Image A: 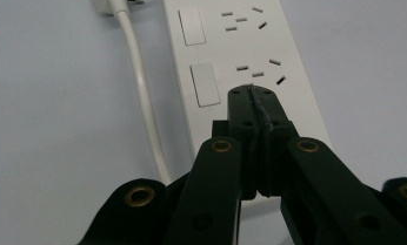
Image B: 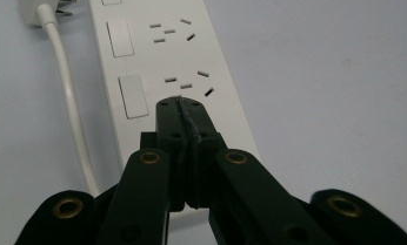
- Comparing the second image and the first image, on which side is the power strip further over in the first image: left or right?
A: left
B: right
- B
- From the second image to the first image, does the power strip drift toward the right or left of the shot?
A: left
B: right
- B
